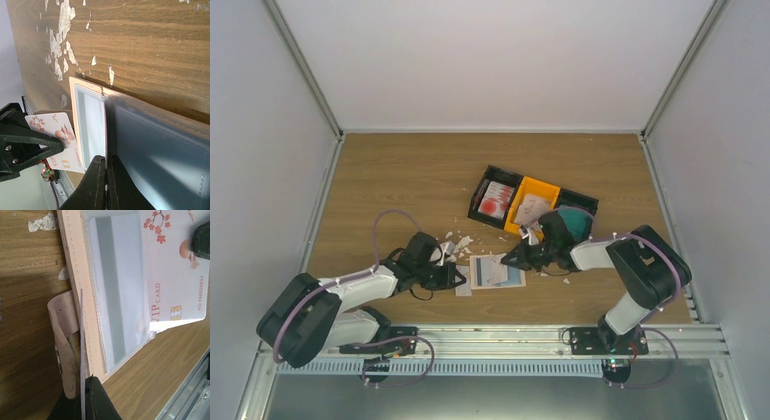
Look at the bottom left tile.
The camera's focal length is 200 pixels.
fingertip-to-blossom card at pixel <177, 278> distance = 102 mm
